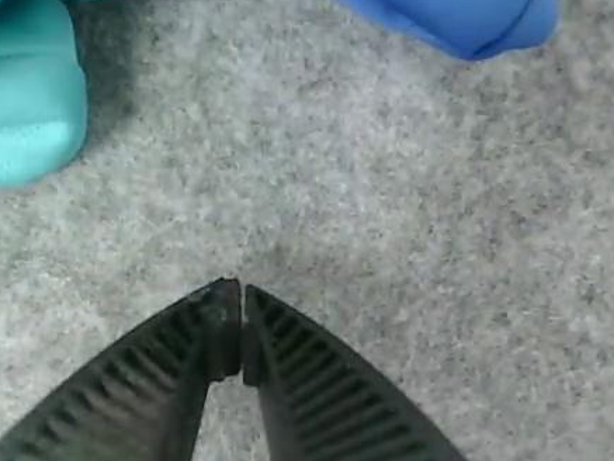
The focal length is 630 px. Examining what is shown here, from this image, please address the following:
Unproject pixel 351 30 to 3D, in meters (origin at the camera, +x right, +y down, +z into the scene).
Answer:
(0.010, -0.046, 0.144)

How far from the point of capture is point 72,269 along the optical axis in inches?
5.38

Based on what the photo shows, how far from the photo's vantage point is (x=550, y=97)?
147mm

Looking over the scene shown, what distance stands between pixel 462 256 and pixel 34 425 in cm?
9.4

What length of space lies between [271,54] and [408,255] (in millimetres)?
55

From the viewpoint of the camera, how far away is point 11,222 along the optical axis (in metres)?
0.14

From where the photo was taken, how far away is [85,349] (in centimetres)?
13.6

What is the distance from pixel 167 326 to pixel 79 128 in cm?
5.0

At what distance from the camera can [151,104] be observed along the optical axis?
13.9 centimetres

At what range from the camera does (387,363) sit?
142mm

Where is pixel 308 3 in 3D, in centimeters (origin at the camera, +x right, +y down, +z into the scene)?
(0.0, -5.2, 14.3)

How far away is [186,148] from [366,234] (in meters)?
0.04

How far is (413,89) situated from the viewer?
145 millimetres

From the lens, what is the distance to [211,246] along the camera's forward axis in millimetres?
139

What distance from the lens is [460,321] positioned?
14.3cm

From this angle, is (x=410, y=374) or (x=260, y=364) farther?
(x=410, y=374)

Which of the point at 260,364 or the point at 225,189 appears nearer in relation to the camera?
the point at 260,364

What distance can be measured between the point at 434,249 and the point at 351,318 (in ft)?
0.08

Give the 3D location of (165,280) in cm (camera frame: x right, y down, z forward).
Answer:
(-3.1, 1.1, 13.8)

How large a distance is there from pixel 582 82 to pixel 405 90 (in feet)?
0.14
